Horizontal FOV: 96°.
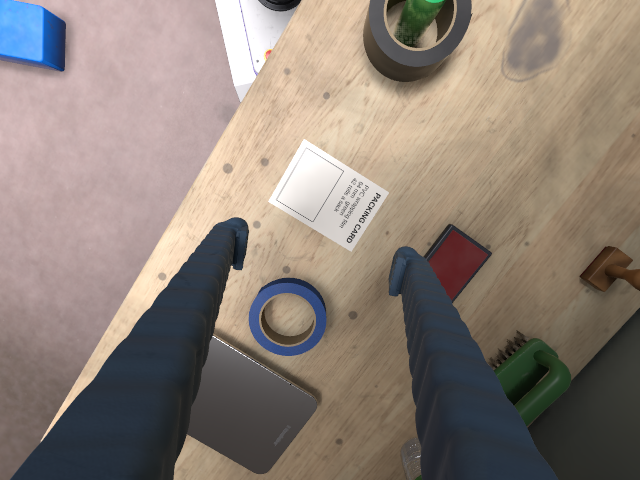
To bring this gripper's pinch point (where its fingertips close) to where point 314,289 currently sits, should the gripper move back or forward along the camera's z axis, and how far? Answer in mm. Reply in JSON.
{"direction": "forward", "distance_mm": 120}

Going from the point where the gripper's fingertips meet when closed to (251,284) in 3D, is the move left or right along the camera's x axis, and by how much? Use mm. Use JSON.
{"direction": "left", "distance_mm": 102}

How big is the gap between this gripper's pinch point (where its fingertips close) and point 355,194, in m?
0.140

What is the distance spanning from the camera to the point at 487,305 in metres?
0.433

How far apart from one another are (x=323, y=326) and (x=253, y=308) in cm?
10.4

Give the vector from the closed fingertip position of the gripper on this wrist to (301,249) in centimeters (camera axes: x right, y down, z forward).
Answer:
(-2.7, -0.2, 11.9)

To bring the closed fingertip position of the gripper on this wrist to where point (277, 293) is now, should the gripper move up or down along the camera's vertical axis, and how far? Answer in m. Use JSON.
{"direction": "down", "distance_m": 0.060}

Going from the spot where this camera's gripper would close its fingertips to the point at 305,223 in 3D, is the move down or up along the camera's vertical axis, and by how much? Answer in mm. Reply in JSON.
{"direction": "up", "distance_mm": 39}

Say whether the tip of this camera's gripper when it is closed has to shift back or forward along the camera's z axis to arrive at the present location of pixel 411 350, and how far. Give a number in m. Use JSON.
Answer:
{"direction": "back", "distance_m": 0.152}

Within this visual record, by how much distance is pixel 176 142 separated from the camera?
49.82 inches

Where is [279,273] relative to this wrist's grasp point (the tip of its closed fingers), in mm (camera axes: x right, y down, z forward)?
(-60, 34, 125)

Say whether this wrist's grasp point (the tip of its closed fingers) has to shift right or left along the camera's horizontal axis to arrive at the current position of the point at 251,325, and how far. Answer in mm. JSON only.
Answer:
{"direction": "left", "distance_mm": 98}

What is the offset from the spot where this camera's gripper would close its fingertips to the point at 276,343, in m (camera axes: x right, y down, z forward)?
(-0.063, 0.136, 0.117)

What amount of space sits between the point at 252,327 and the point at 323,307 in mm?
107

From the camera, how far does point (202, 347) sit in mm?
102

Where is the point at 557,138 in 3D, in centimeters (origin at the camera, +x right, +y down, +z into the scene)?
(32.3, -13.8, 39.1)

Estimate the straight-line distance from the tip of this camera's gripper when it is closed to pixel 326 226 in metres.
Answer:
0.118

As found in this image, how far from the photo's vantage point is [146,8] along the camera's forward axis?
1.177 meters

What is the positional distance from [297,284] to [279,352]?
0.353ft

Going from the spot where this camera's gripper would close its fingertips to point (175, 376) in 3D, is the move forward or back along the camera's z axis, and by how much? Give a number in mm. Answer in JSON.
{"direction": "back", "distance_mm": 226}
